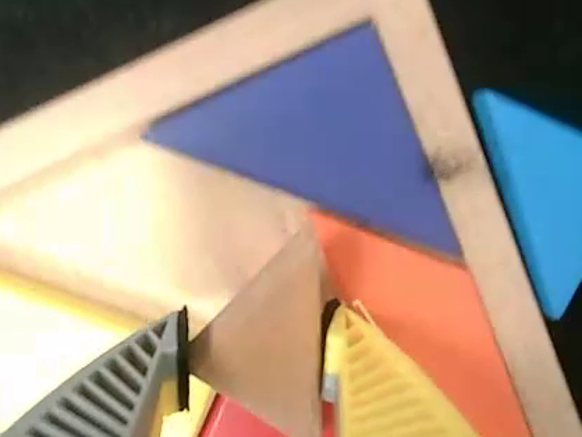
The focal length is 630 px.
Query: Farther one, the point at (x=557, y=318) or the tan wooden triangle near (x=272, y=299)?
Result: the point at (x=557, y=318)
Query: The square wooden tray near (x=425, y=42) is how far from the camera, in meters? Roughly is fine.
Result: ~0.12m
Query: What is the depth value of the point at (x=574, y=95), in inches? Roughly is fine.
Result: ~5in
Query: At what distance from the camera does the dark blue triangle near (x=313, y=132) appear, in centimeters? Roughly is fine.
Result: ~13cm
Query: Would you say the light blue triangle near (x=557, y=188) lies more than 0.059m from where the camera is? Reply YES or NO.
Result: YES
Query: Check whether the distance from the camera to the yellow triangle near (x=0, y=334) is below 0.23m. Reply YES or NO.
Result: YES
